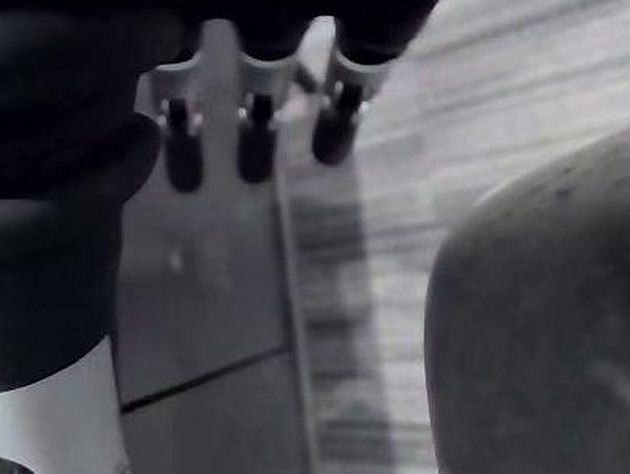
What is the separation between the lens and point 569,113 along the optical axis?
581 mm

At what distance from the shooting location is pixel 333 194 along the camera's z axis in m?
0.71

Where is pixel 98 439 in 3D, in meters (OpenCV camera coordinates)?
(-0.039, 0.036, 0.082)

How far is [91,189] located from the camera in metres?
0.06

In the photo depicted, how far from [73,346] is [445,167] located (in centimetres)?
61.4

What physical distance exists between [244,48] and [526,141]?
553mm

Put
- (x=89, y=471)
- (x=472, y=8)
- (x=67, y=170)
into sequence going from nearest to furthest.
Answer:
(x=67, y=170)
(x=89, y=471)
(x=472, y=8)

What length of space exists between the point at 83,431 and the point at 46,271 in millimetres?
33

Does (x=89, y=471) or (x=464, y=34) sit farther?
(x=464, y=34)

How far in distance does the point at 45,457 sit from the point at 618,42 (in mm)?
655

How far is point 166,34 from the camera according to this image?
0.06 m

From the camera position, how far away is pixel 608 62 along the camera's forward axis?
564 mm

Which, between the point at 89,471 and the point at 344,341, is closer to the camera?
the point at 89,471

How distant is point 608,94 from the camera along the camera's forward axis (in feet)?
1.85

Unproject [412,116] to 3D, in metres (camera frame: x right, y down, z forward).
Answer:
(0.125, -0.161, 0.660)

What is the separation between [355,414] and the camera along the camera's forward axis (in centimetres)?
69.3

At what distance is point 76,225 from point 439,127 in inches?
24.83

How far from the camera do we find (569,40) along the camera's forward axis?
0.58 m

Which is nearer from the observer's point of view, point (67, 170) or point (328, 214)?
point (67, 170)

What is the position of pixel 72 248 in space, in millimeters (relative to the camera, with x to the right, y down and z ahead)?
(-33, 1, 61)

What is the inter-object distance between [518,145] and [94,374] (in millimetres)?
608

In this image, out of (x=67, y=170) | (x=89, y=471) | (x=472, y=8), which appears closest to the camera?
(x=67, y=170)

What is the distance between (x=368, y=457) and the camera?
68.4 cm
